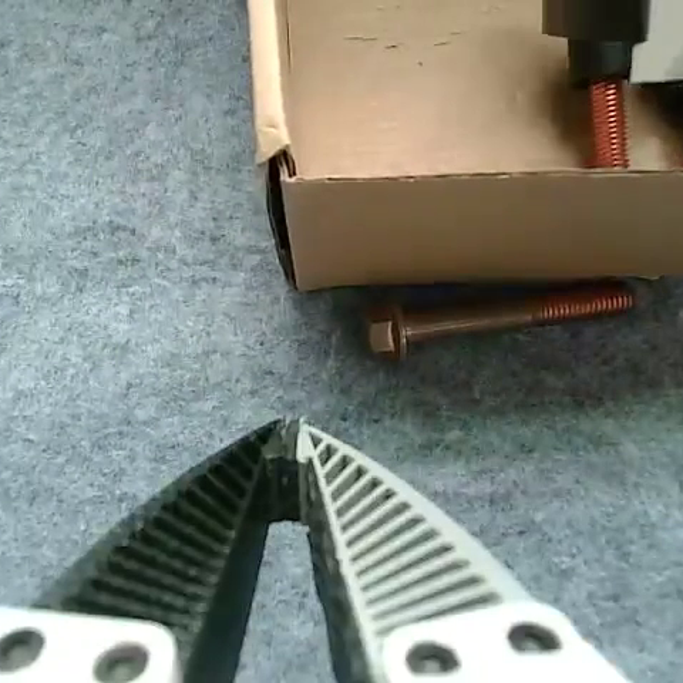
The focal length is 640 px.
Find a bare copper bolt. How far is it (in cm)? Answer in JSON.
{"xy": [394, 327], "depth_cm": 14.7}
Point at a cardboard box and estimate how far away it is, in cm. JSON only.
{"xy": [423, 127], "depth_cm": 17.4}
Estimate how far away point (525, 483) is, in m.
0.155
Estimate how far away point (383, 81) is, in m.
0.177
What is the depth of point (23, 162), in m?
0.173
